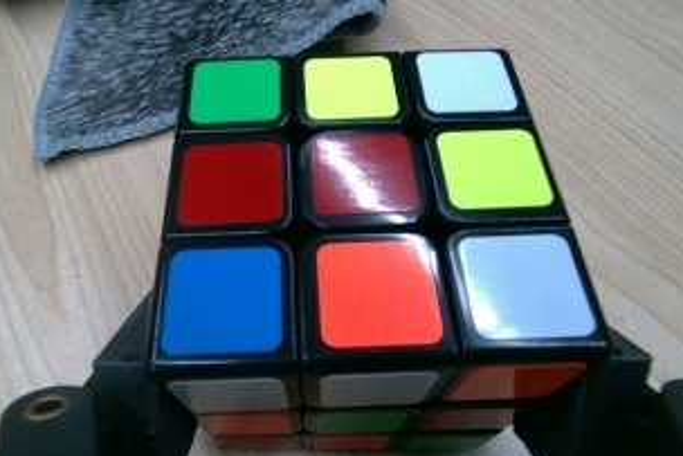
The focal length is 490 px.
When you look at this photo, can you tell me which of the two, the colour cube or the fuzzy grey cloth, is positioned farther away from the camera that took it?
A. the colour cube B. the fuzzy grey cloth
B
In the real world, how wide is the colour cube?
A. 13.6 cm B. 8.9 cm C. 5.9 cm
C
Based on this photo, what's the distance between the colour cube at pixel [376, 317] and the fuzzy grey cloth at pixel [131, 39]?
A. 7.3 cm B. 31.0 cm C. 15.0 cm
C
